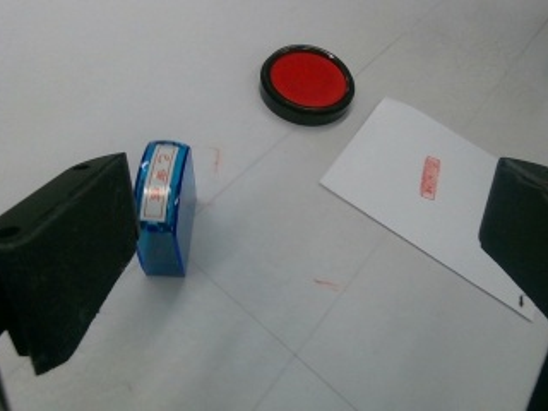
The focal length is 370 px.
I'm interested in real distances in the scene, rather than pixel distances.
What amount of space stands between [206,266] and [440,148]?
0.609 ft

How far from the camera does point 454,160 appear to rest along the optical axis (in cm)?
26.2

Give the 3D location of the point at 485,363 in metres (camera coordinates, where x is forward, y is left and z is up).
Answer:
(0.193, -0.113, -0.084)

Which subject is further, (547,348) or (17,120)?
(17,120)

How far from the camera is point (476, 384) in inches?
7.39

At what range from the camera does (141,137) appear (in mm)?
238

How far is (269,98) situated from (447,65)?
17.0 cm

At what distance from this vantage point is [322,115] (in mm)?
252

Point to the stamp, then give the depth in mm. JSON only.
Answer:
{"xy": [163, 208], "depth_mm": 155}

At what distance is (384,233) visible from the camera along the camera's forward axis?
0.738 ft

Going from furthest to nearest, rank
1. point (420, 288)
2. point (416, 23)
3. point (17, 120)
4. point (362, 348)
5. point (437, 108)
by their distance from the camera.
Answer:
point (416, 23) → point (437, 108) → point (17, 120) → point (420, 288) → point (362, 348)

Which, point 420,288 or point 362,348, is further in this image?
point 420,288

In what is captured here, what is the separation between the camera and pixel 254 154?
0.242 meters

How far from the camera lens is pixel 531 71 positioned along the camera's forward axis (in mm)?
326

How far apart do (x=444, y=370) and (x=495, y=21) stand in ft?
1.120

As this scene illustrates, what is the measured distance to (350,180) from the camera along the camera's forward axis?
0.241m

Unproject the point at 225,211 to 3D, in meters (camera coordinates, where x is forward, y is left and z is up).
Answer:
(0.219, 0.028, -0.003)

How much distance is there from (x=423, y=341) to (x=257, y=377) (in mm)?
90
